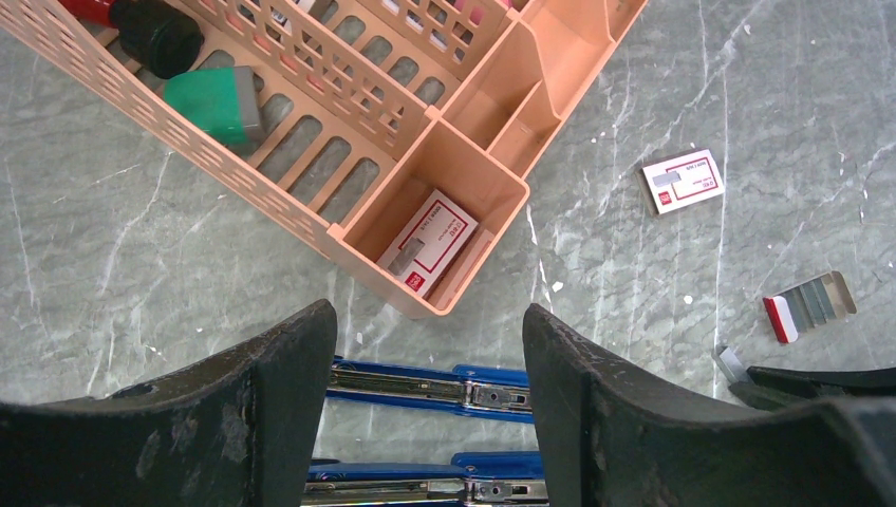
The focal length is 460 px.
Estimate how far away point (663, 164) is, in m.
0.359
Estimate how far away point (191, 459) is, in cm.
6.5
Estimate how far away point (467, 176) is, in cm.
27.0
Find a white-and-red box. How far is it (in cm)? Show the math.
Position in the image: (683, 179)
Edges: (674, 158), (689, 204)
Span in the image = sqrt((689 - 674)**2 + (204 - 158)**2) = 48 px
Actual span ~ 3.9 cm
Depth = focal length * actual span / span in the image = 460 * 3.9 / 48 = 37.4 cm
